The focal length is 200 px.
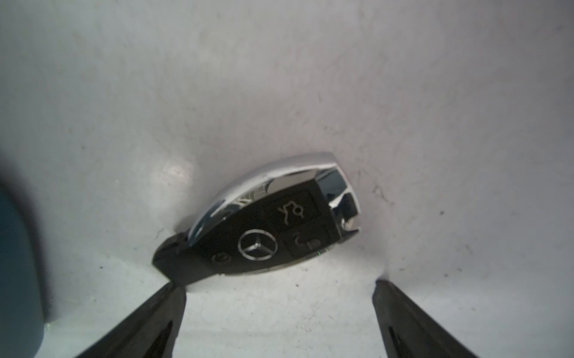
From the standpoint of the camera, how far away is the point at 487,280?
9.1 cm

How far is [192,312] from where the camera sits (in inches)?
4.06

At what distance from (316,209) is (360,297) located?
5.9cm

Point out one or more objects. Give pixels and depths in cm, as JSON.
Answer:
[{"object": "car key", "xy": [264, 228], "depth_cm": 7.1}]

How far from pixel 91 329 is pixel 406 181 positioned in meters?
0.171

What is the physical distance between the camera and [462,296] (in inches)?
3.77

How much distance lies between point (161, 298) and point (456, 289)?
131 mm

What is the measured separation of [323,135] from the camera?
6.4 cm

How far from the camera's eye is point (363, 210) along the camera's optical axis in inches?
2.97

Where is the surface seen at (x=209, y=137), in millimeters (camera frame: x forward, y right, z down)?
(64, -22, -12)

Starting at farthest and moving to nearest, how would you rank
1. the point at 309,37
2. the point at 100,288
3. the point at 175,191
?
the point at 100,288, the point at 175,191, the point at 309,37

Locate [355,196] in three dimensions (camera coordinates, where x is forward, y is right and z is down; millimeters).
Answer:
(71, 26, 6)

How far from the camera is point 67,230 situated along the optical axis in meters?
0.081

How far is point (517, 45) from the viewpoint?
0.053 m

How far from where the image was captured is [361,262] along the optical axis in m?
0.087

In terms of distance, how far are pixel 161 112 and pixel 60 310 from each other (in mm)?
121

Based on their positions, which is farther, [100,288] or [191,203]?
[100,288]

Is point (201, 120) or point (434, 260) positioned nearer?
point (201, 120)
